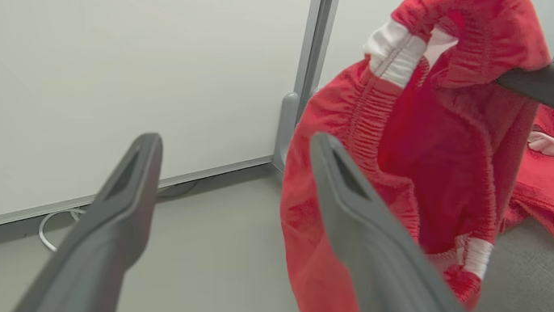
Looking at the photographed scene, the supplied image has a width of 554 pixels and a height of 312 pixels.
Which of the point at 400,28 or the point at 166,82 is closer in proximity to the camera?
the point at 400,28

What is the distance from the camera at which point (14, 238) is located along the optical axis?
27.86 inches

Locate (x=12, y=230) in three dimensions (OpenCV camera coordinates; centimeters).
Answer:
(-50.0, 14.3, 72.2)

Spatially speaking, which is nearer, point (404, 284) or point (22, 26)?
point (404, 284)

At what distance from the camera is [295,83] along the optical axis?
34.08 inches

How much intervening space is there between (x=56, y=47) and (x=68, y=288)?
1.985 ft

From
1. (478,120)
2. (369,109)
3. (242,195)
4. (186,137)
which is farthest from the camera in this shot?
(242,195)

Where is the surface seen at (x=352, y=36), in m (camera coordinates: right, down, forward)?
(0.170, -0.268, 0.878)

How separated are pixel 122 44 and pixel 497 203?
0.573 m

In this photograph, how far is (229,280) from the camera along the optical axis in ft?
2.379

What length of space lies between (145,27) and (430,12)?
0.560m

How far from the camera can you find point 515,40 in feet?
0.528

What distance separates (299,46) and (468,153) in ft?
2.131

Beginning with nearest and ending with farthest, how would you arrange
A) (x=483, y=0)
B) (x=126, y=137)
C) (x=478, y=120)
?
1. (x=483, y=0)
2. (x=478, y=120)
3. (x=126, y=137)

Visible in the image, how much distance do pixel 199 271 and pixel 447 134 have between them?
2.004 ft

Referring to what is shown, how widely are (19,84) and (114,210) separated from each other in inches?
23.89

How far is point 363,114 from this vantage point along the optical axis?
0.182m

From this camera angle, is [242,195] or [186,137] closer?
[186,137]

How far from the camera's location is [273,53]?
2.584ft

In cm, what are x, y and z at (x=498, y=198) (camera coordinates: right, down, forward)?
(11.7, 2.2, 21.9)

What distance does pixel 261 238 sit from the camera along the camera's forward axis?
827 mm

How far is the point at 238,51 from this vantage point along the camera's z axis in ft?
2.430

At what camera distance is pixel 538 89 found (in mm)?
186
